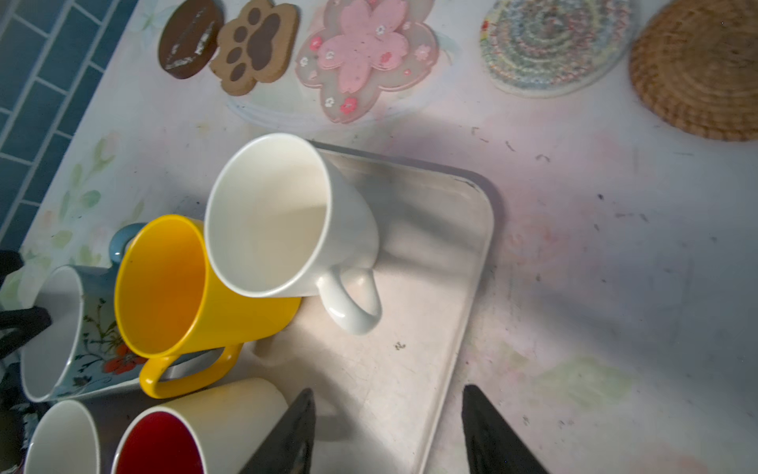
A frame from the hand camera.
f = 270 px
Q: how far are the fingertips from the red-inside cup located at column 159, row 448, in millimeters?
Roughly 200 millimeters.

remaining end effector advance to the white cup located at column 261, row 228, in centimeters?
Roughly 10.4 centimeters.

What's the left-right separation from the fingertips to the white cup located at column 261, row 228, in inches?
Left: 3.2 inches.

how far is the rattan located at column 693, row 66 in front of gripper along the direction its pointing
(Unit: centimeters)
Roughly 14.2 centimeters.

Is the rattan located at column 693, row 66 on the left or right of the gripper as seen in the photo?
Right.

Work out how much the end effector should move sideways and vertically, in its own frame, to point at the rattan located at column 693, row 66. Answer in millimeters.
Right: 203 millimeters; up: 108 millimeters.

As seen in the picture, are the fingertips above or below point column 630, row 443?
Above.

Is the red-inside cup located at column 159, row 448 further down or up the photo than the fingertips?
Down.

